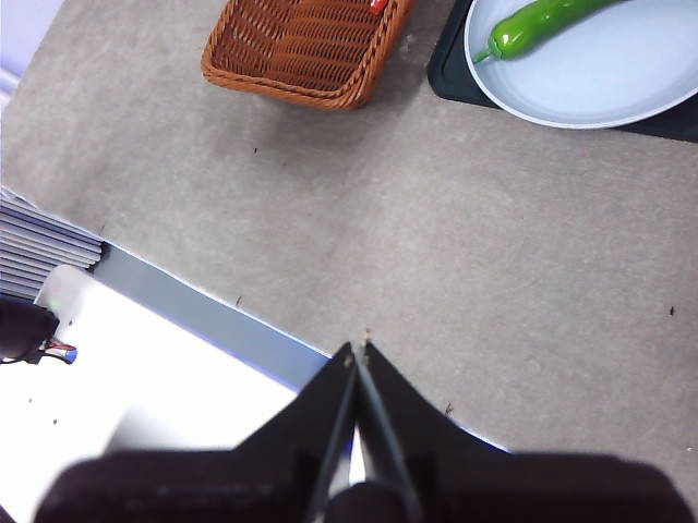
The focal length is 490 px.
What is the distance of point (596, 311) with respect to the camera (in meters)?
0.339

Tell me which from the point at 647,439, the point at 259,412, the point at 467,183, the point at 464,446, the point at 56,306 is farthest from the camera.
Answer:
the point at 56,306

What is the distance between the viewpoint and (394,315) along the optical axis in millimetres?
398

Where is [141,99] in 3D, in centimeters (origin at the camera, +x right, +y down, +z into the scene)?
(-26.6, -19.7, 60.7)

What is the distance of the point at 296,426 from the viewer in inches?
3.38

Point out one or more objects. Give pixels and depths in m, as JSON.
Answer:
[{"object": "blue plate", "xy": [610, 75], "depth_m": 0.371}, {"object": "long dark green pepper", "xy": [538, 24], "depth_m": 0.379}, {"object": "brown wicker basket", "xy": [307, 55], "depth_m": 0.499}]

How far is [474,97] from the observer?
41.5 cm

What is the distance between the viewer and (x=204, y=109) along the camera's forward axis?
555 mm

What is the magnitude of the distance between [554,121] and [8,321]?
1.785 ft

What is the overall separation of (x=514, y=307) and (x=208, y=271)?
0.292 m

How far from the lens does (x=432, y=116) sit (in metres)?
0.434

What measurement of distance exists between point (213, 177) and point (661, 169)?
40.7cm

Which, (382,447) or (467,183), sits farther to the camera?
(467,183)

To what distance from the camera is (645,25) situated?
0.370 metres

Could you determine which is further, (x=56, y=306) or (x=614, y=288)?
(x=56, y=306)

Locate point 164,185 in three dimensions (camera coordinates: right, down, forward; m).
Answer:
(-0.215, -0.083, 0.548)

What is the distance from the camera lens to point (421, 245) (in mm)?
404

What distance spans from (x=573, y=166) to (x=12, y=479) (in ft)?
2.071
